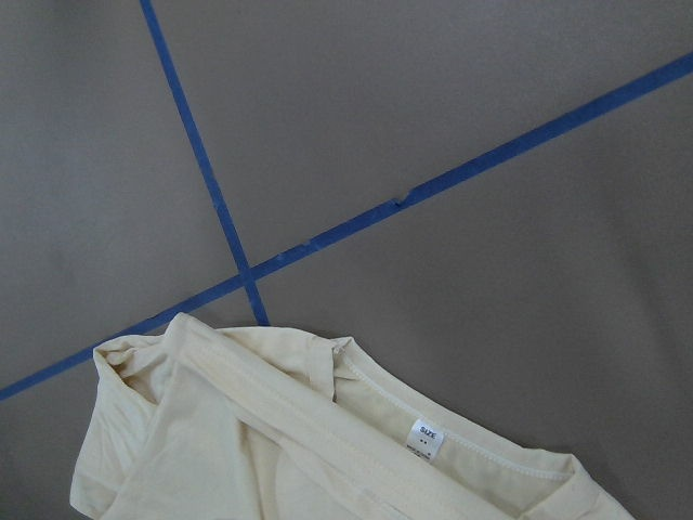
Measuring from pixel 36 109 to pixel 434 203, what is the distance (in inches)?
15.14

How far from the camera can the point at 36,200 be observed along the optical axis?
45.8cm

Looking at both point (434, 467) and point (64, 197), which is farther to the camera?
point (64, 197)

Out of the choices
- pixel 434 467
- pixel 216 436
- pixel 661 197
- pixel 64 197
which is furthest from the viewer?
pixel 64 197

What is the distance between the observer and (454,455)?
1.026ft

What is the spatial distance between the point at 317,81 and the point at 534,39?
0.465 feet

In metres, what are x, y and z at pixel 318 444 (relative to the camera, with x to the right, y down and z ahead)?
(-0.020, 0.126, 0.338)

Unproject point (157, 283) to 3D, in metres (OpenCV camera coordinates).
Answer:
(-0.153, 0.020, 0.404)

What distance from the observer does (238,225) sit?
1.224ft

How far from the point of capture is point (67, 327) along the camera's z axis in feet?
1.452

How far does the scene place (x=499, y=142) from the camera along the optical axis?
298 mm

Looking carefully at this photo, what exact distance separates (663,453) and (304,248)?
0.245 meters

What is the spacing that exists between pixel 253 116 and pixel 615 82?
0.775 ft

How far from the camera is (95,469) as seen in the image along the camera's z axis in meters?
0.420

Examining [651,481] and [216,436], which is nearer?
[651,481]

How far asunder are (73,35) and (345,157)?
293 mm

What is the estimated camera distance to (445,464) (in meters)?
0.316

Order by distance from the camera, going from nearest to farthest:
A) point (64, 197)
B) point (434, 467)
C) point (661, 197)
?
point (661, 197), point (434, 467), point (64, 197)

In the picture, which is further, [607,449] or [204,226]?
[204,226]

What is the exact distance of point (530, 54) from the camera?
0.947ft

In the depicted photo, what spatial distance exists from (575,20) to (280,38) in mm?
195

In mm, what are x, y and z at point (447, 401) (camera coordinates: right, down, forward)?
(63, 90, 315)

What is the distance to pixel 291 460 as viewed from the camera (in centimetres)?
35.6
